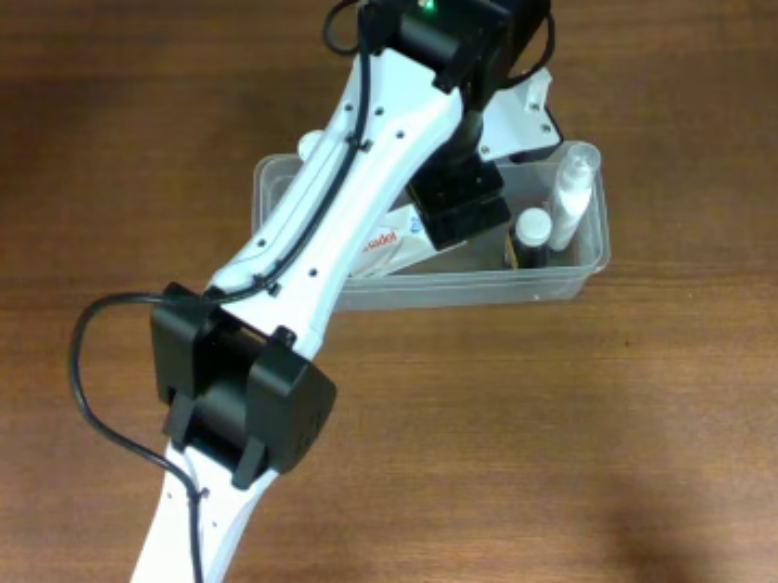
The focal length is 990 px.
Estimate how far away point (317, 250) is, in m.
0.534
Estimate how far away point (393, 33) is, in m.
0.563
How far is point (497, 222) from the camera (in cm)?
74.7
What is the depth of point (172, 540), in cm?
62.0
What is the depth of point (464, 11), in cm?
56.3
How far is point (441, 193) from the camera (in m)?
0.725
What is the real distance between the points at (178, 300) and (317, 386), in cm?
9.0
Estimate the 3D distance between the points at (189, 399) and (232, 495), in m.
0.067
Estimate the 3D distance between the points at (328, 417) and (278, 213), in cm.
14.4
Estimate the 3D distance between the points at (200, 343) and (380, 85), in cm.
18.5
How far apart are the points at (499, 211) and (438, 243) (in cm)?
5.5
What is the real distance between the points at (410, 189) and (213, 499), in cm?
26.5
